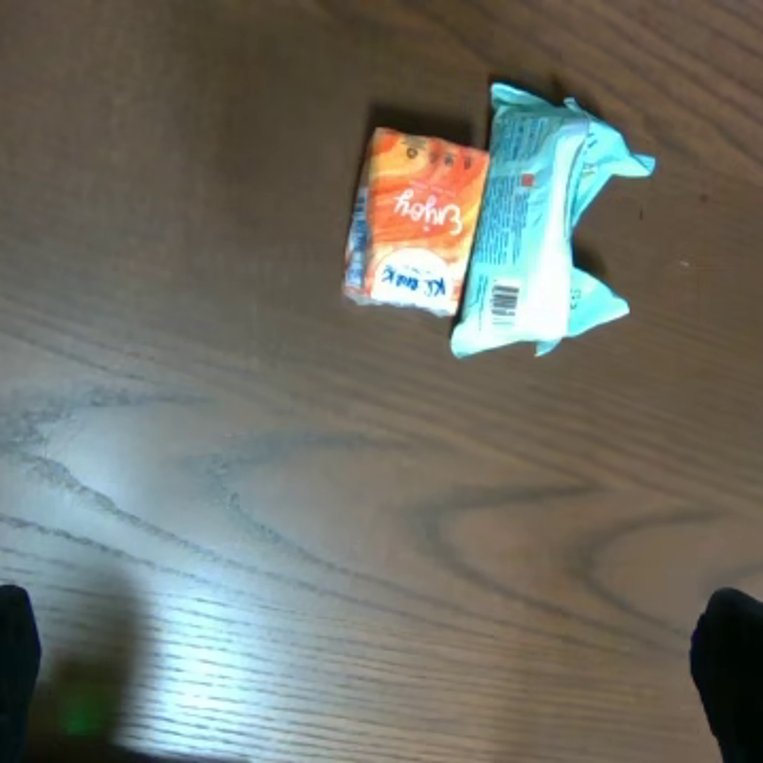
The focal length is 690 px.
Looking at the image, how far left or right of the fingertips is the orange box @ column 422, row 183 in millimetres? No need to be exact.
26 right

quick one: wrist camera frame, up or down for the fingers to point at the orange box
up

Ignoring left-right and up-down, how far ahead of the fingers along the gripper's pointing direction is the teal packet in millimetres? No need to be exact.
228

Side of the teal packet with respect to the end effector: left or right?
right

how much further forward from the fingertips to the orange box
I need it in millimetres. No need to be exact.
234

